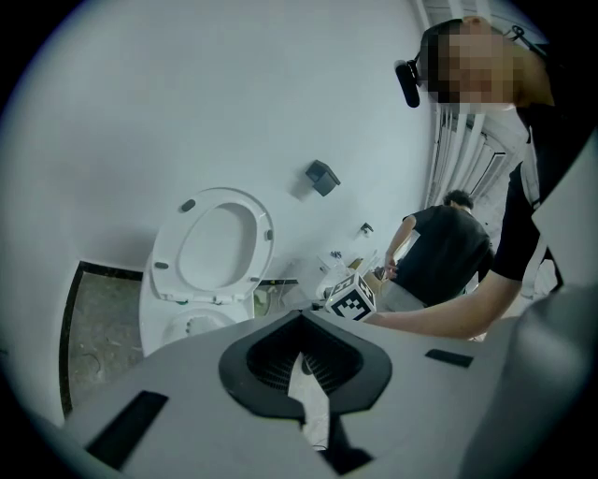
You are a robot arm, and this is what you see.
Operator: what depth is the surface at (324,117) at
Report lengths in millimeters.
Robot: 595 mm
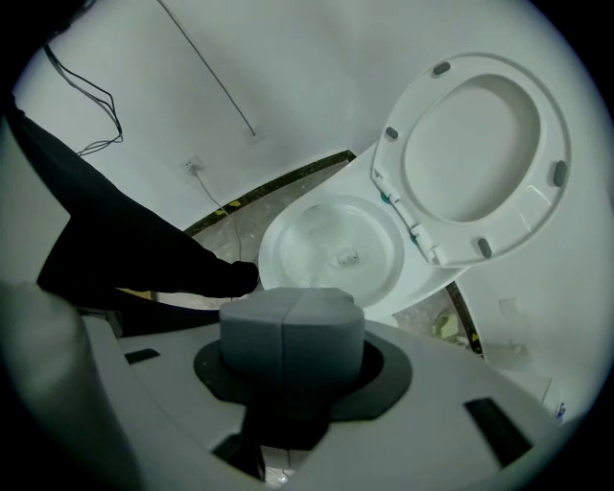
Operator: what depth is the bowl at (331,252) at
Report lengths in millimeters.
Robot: 553 mm
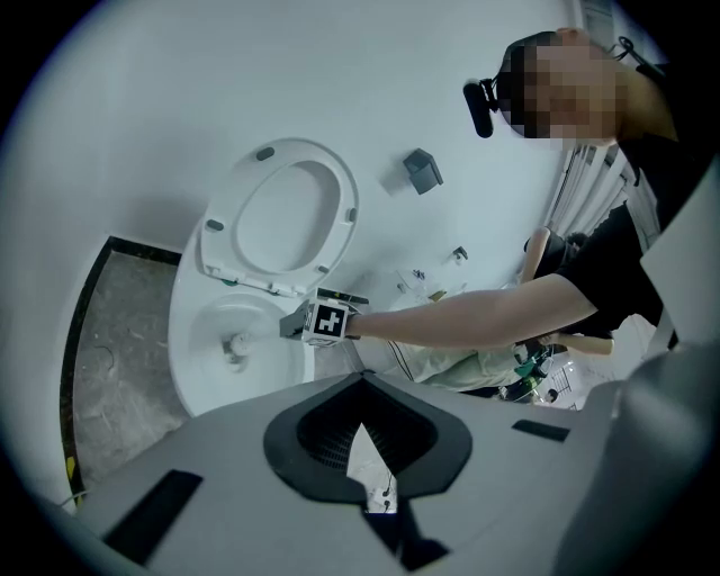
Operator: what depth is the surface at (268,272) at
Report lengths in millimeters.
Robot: 448 mm
